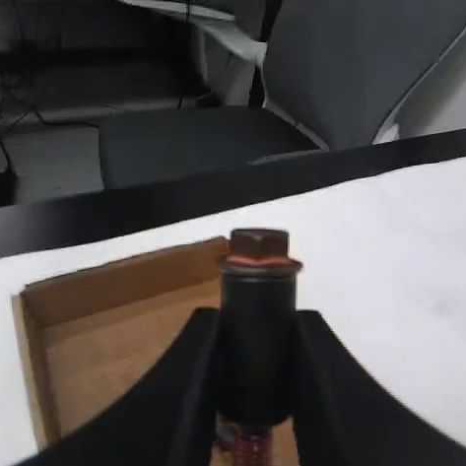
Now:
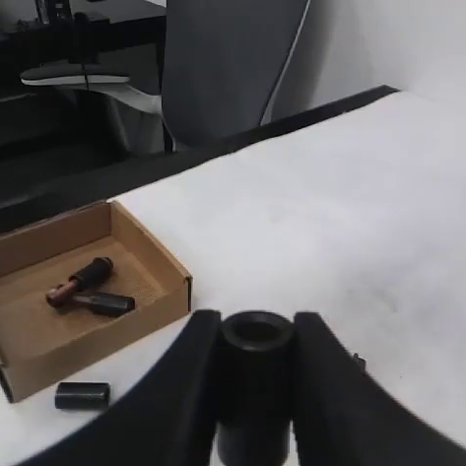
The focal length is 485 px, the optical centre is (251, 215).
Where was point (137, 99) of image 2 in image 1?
[237, 42]
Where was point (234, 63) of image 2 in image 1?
[374, 35]
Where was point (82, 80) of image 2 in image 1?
[183, 9]
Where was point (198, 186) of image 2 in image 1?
[330, 222]
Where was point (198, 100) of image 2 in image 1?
[313, 66]
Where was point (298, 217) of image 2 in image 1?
[462, 309]
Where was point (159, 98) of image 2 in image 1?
[263, 47]
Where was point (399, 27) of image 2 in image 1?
out of view
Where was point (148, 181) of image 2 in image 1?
[267, 197]
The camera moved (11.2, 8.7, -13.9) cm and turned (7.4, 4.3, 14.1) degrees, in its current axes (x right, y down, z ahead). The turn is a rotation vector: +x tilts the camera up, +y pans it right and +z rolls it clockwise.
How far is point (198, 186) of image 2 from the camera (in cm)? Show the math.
Same point in image 1: (330, 222)
Lens distortion: small
Without the rotation = (330, 222) rotated by (-7.4, -4.3, -14.1) degrees = (301, 269)
Parallax in x = 301 − 198 = 103 px
Pixels from centre = 301 − 251 = 50 px
Depth = (focal length × move right − pixels from centre × move ahead) / parallax = (485 × 11.2 − 50 × (-13.9)) / 103 = (5432 − (-695)) / 103 = 6127 / 103 = 59.5 cm
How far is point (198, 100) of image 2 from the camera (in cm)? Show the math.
Same point in image 1: (313, 66)
Lens distortion: small
Without the rotation = (313, 66) rotated by (-7.4, -4.3, -14.1) degrees = (246, 126)
Parallax in x = 246 − 198 = 48 px
Pixels from centre = 246 − 251 = -5 px
Depth = (focal length × move right − pixels from centre × move ahead) / parallax = (485 × 11.2 − (-5) × (-13.9)) / 48 = (5432 − 69.5) / 48 = 5362.5 / 48 = 111.7 cm
